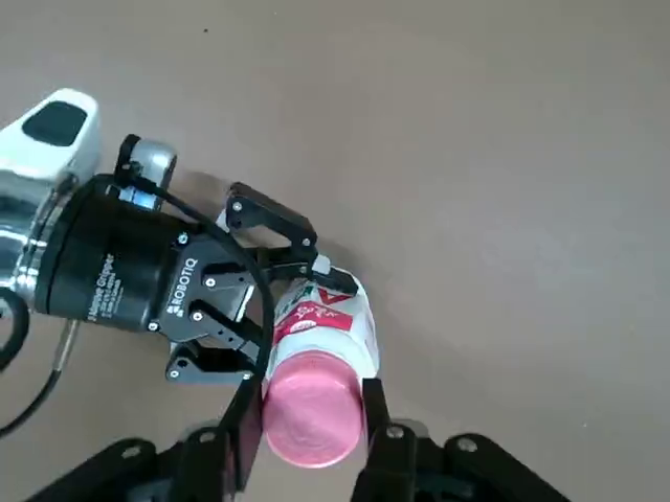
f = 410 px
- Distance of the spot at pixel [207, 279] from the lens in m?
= 0.210
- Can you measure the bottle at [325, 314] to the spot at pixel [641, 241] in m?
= 0.327
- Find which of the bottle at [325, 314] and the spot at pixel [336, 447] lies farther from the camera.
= bottle at [325, 314]
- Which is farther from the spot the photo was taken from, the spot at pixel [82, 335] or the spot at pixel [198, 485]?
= spot at pixel [82, 335]
